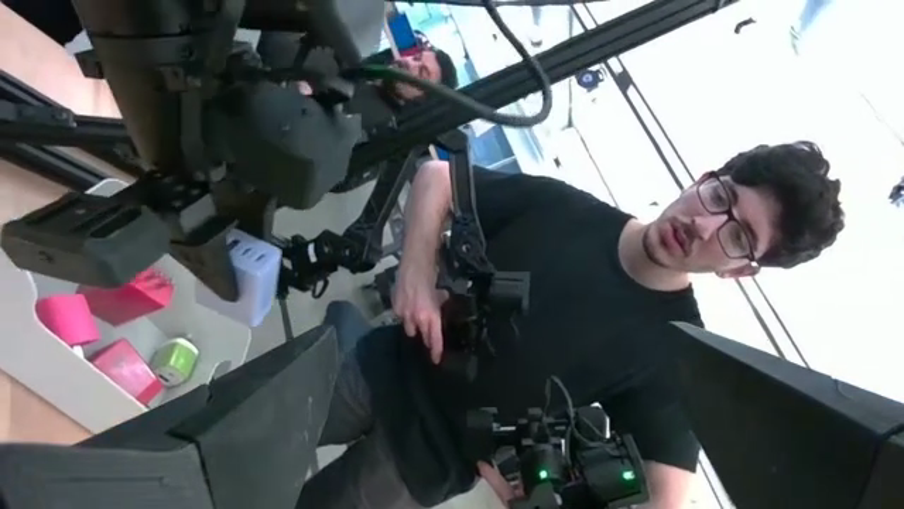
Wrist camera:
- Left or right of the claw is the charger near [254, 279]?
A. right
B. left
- B
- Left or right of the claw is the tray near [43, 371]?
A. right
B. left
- B
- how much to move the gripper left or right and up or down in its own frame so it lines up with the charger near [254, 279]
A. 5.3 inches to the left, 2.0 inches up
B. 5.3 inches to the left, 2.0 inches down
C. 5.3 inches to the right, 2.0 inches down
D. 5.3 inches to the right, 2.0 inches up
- B
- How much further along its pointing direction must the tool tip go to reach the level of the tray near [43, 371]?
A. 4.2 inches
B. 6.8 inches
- B
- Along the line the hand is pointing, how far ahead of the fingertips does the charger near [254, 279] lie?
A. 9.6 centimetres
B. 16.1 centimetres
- B
